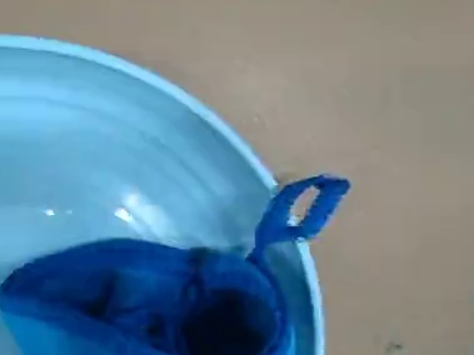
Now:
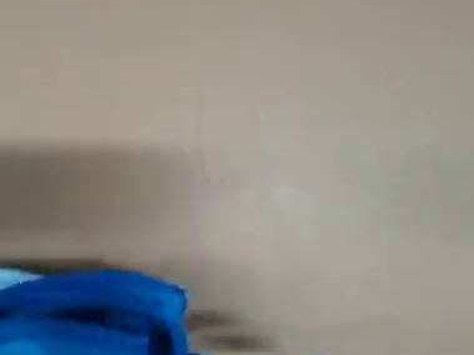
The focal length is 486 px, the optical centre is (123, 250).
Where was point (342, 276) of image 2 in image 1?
[364, 36]
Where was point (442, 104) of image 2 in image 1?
out of view
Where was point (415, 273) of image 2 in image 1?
[440, 24]
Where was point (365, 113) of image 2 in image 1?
out of view
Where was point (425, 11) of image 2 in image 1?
out of view
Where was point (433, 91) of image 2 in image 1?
out of view
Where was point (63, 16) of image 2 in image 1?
out of view
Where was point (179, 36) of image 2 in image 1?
out of view
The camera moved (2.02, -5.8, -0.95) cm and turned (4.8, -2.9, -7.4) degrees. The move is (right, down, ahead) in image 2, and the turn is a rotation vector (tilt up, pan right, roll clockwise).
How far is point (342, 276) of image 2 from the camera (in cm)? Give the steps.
In image 1: (364, 36)
Lens distortion: small
Without the rotation = (364, 36) rotated by (-4.8, 2.9, 7.4) degrees = (411, 112)
Disparity in y = 112 − 276 = -164 px
Pixels from centre = 112 − 250 = -138 px
Depth = (focal length × move down − pixels from centre × move ahead) ÷ disparity = (486 × (-5.8) − (-138) × (-0.95)) ÷ (-164) = (-2818.8 − 131.1) ÷ (-164) = -2949.9 ÷ (-164) = 18.0 cm
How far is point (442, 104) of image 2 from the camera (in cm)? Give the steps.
In image 1: out of view, so can't triangulate
Estimated depth ≈ 17.0 cm
